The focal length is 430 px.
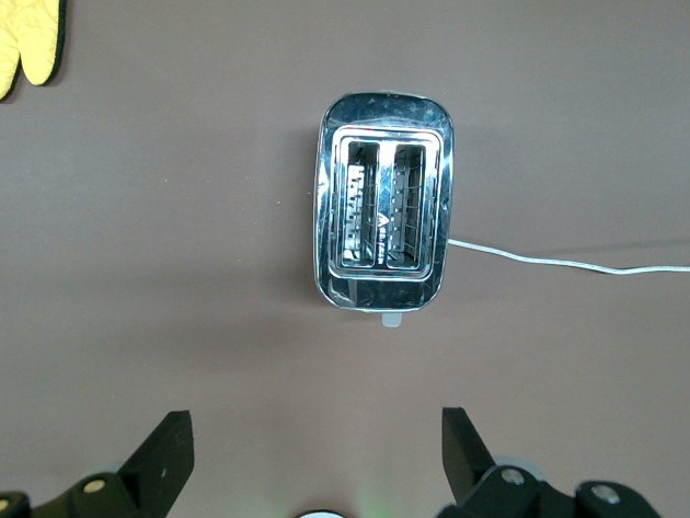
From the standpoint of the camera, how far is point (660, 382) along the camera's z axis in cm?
71.7

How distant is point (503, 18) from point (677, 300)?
0.537 m

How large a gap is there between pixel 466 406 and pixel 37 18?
866 millimetres

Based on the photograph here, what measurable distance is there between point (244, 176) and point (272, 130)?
80 mm

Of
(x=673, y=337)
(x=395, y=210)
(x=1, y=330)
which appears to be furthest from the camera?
(x=673, y=337)

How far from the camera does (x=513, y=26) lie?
62.8 cm

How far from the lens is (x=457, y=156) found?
0.651 meters

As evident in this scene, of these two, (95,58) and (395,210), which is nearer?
(395,210)

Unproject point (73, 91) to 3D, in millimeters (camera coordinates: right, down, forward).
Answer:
(-396, -245, 615)

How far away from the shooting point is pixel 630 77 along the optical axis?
645 millimetres

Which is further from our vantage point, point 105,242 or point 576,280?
point 576,280

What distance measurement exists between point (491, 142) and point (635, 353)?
434mm

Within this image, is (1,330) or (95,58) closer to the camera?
(95,58)

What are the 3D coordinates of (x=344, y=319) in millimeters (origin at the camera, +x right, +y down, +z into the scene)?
(-1, 97, 680)

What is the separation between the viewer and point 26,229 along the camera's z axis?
63.7 centimetres

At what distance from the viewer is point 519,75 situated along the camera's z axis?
2.094 ft

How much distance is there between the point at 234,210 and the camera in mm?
647

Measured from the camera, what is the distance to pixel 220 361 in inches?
26.84

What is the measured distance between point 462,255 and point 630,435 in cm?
44.4

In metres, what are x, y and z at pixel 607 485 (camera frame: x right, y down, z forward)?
(0.061, 0.053, 0.097)

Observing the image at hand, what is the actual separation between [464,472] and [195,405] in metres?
0.661

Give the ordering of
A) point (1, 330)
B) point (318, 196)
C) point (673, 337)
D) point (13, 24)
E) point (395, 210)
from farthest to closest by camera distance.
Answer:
point (673, 337)
point (1, 330)
point (13, 24)
point (395, 210)
point (318, 196)

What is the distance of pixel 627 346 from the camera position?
70.5 centimetres
